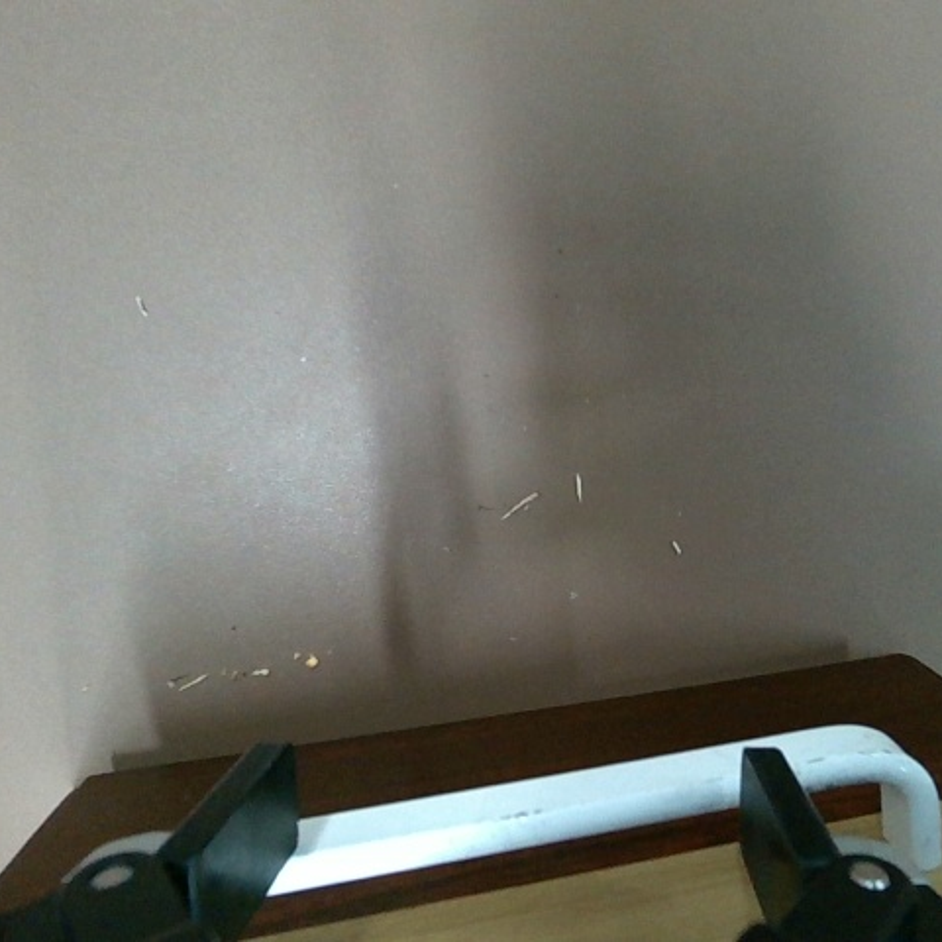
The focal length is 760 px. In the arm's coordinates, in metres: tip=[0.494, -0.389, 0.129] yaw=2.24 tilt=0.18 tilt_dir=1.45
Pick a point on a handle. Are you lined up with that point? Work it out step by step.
Handle: at (599, 805)
Spot straight below the gripper: (493, 565)
Offset right in the image ≈ 0.018 m
Offset up in the image ≈ -0.010 m
Image right, in the arm's axes = (cos(yaw), sin(yaw)) = (cos(2.24), sin(2.24)) = (-0.620, 0.784)
Image up, in the arm's axes = (-sin(yaw), cos(yaw)) = (-0.784, -0.620)
Move = offset right × image right + offset up × image up = 0.018 × (-0.620, 0.784) + (-0.010) × (-0.784, -0.620) = (-0.003, 0.020) m
Target = tip + move = (0.494, -0.389) + (-0.003, 0.020) = (0.491, -0.369) m
Distance to move = √((-0.003)² + 0.020²) = 0.02022 m
Lined up (within 0.02 m)? 0.02022 ≥ 0.02, so no
